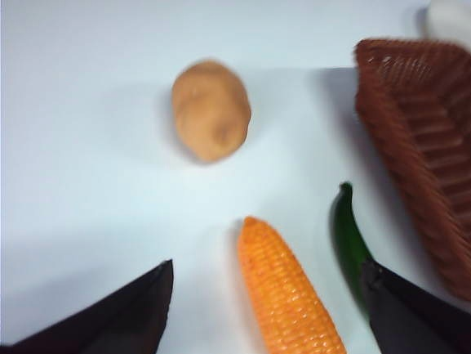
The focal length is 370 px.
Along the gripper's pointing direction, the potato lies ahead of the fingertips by 17 cm.
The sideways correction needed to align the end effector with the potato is 4 cm to the left.
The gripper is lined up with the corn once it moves 2 cm to the right and 8 cm down.
